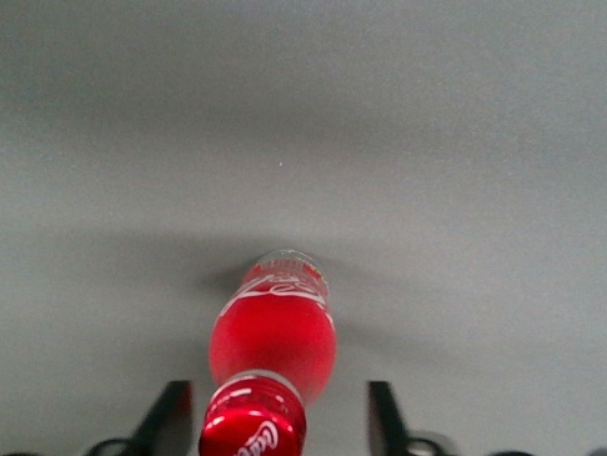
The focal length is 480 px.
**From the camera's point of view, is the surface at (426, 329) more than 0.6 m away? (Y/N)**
N

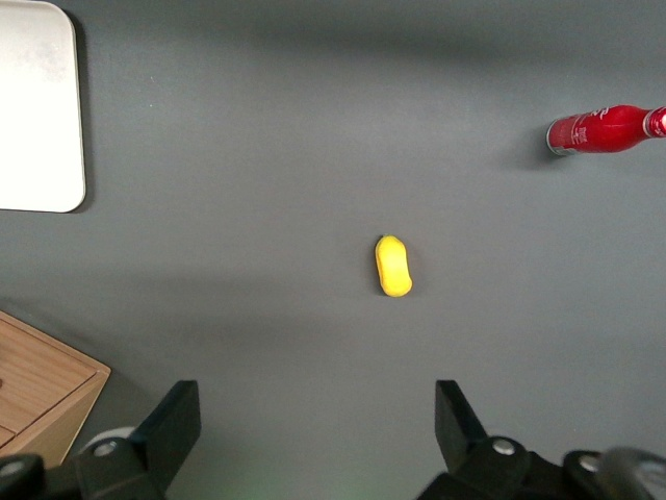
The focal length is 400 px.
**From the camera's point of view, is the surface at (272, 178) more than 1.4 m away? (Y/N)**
N

